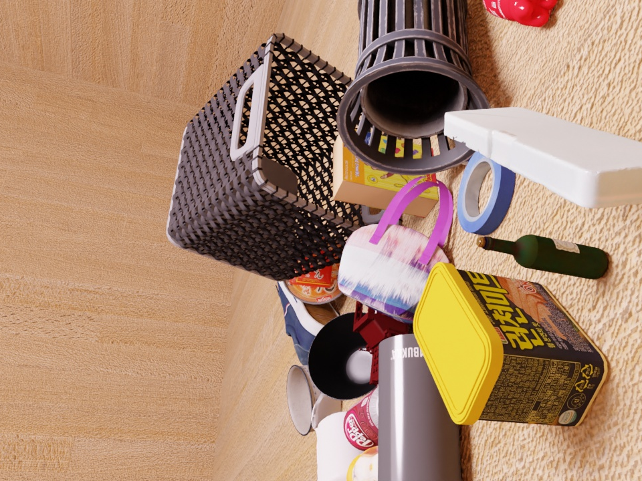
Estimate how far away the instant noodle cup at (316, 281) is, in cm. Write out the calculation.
Opposite edges: (284, 283), (338, 263)
Actual size ≈ 10.5 cm
Size in pixels = √((338 − 284)² + (283 − 263)²) = 58 px
Focal length ≈ 610 px
Distance = focal length × actual size ÷ size in pixels = 610 × 10.5 ÷ 58 = 110.4 cm
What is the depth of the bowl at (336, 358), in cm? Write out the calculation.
Opposite edges: (342, 314), (342, 400)
Actual size ≈ 11.8 cm
Size in pixels = 400 − 314 = 86 px
Distance = focal length × actual size ÷ size in pixels = 610 × 11.8 ÷ 86 = 83.7 cm
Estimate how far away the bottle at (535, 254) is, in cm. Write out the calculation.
Opposite edges: (477, 242), (608, 265)
Actual size ≈ 9.7 cm
Size in pixels = √((608 − 477)² + (265 − 242)²) = 133 px
Distance = focal length × actual size ÷ size in pixels = 610 × 9.7 ÷ 133 = 44.5 cm
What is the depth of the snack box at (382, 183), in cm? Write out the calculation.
Opposite edges: (332, 160), (433, 207)
Actual size ≈ 14.3 cm
Size in pixels = √((433 − 332)² + (207 − 160)²) = 111 px
Distance = focal length × actual size ÷ size in pixels = 610 × 14.3 ÷ 111 = 78.6 cm
